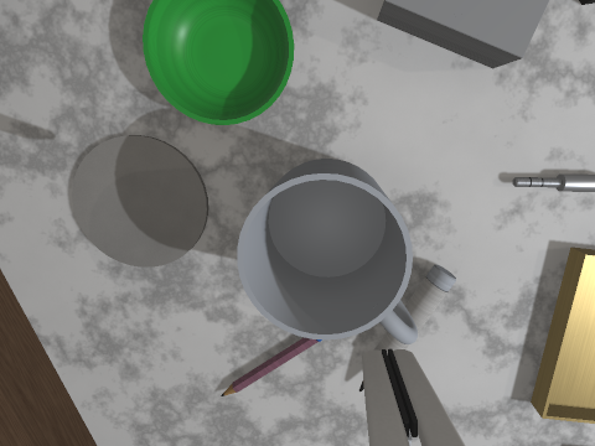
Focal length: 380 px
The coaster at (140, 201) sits 26.3 cm from the camera.
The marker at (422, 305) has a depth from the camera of 25.0 cm.
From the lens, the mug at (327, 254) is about 26.0 cm away.
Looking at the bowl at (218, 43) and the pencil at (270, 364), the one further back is the pencil.
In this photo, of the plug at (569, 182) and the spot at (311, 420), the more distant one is the spot at (311, 420).
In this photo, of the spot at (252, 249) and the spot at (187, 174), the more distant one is the spot at (187, 174).
